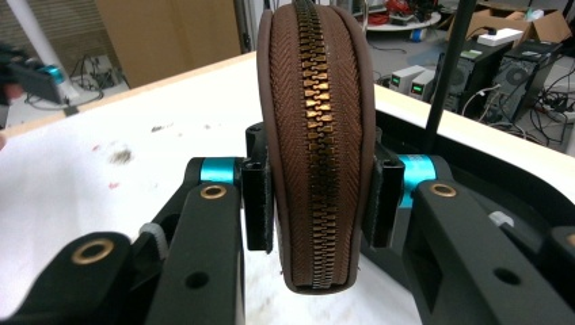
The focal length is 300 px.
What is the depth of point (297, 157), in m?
0.083
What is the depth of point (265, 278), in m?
0.226
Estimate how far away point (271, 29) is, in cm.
8.7
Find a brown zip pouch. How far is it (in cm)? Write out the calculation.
Location: (313, 60)
Edge pixels: (269, 151), (375, 140)
Size in the image = √((375 - 269)² + (151 - 140)²) = 107 px
Physical size ≈ 3.0 cm
Depth = focal length × physical size / size in the image = 300 × 3.0 / 107 = 8.4 cm
